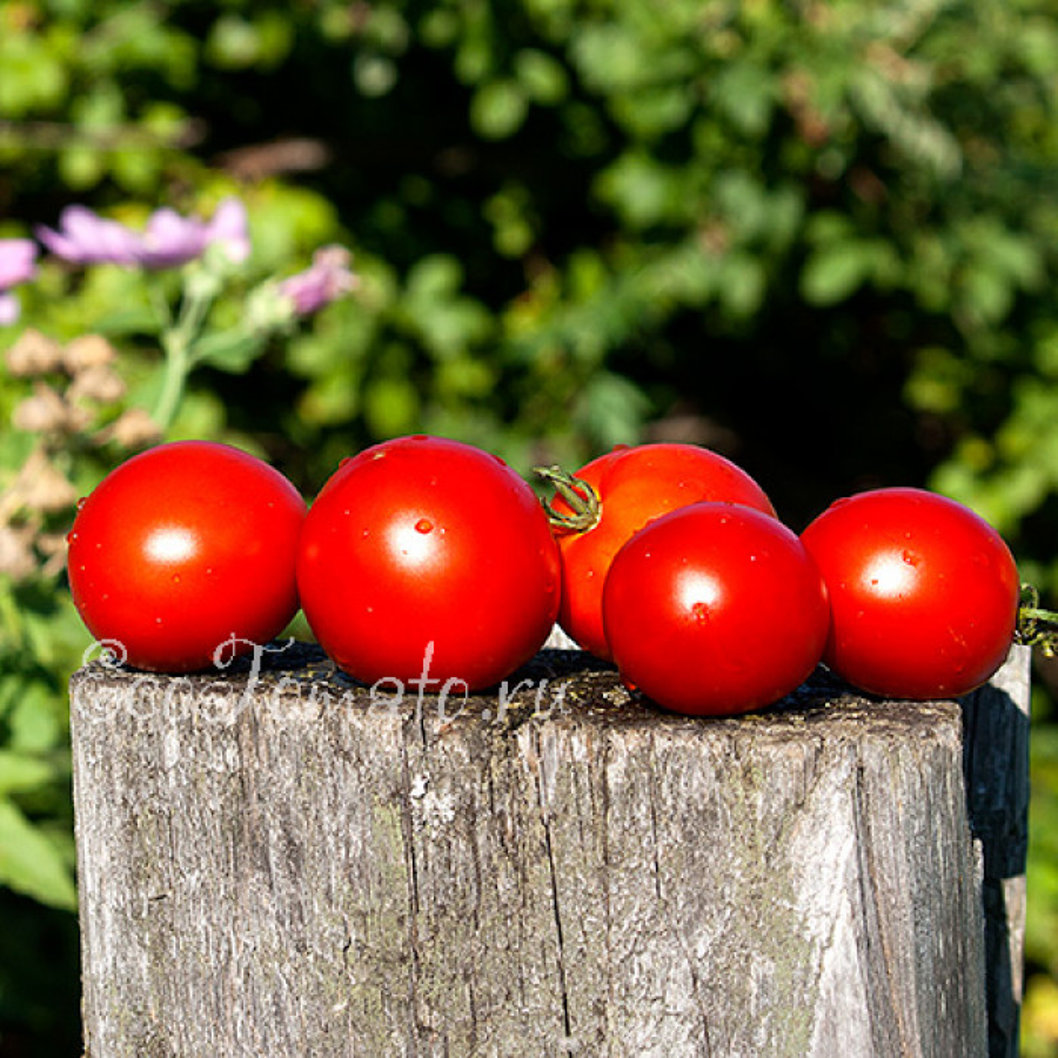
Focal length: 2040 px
1. What would a ruler say the cluster of tomatoes at (538, 564) is, lengthwise, in inches? Answer in a sentence.
Along its longest axis, the cluster of tomatoes at (538, 564) measures 7.7 inches.
2. Which is further off, the cluster of tomatoes at (538, 564) or the flower stem at (180, 351)? Answer in a sentence.
Comparing how far the cluster of tomatoes at (538, 564) and the flower stem at (180, 351) are from the camera, the farther is the flower stem.
3. Along its longest axis, how long is the purple flower at (153, 239), in inches? Answer in a sentence.
Judging from the image, the purple flower at (153, 239) is about 2.6 inches long.
